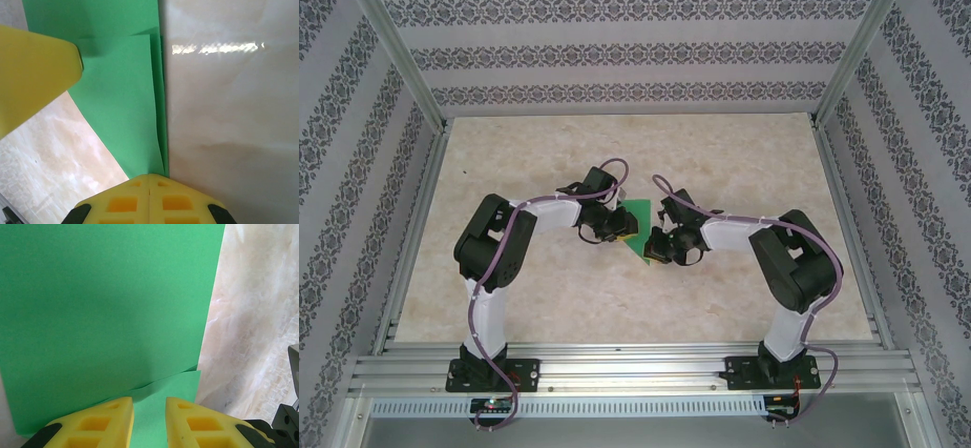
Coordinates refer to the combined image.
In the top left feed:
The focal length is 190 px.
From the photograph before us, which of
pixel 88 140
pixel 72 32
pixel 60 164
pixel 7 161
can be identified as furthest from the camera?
pixel 7 161

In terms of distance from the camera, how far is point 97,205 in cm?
6.2

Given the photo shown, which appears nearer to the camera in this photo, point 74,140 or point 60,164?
point 74,140

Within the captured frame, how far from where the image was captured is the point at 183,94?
0.066 meters

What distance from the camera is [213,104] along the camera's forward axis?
61 mm

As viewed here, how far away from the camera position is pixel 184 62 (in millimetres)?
62

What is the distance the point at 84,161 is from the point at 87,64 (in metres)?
0.071

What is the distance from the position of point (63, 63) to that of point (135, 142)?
4.5 cm

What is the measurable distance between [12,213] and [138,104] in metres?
0.438

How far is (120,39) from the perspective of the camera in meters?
0.071

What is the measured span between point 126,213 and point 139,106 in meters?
0.040

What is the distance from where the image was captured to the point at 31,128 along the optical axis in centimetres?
16.3

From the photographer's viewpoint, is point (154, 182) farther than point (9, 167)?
No

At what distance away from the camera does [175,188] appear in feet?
0.243

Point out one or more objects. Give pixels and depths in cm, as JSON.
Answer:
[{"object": "table", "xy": [215, 47], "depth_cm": 5.5}]

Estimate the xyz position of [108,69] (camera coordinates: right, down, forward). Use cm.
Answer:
(-1.8, -1.8, 8.0)

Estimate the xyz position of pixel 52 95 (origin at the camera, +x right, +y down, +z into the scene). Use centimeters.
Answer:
(-3.3, -0.5, 6.2)

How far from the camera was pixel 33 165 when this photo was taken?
196 millimetres
